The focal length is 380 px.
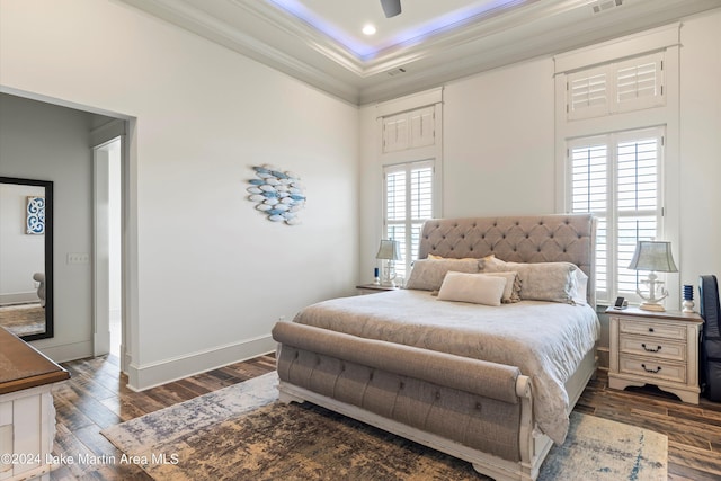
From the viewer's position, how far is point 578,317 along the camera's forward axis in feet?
9.55

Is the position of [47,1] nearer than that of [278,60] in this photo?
Yes

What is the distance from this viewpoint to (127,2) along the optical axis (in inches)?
125

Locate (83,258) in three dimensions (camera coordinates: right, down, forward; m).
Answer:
(-3.02, 0.20, 4.18)

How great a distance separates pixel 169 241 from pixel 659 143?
4.58 meters

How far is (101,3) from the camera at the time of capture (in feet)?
9.95

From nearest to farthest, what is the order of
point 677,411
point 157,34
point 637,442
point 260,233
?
point 637,442 < point 677,411 < point 157,34 < point 260,233

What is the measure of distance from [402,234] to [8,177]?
432 cm

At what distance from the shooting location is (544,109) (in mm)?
4109

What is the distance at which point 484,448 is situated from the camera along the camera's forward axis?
198cm

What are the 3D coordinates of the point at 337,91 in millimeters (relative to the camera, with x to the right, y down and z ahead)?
(-325, -2090, 5375)

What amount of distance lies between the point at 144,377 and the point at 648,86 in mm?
5248

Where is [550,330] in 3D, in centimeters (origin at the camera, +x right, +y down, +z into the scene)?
(117, 56, 236)

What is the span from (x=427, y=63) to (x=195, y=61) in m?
2.68

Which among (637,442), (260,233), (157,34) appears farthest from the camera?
(260,233)

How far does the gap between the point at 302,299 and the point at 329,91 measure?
284 cm

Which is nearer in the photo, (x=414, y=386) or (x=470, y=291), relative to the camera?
(x=414, y=386)

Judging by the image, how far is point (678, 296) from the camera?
3.42 metres

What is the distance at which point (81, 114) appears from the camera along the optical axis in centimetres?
418

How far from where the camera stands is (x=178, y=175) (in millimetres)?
3537

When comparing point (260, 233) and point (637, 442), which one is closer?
point (637, 442)

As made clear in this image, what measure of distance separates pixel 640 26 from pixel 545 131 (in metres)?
1.19

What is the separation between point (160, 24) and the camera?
3.40 m
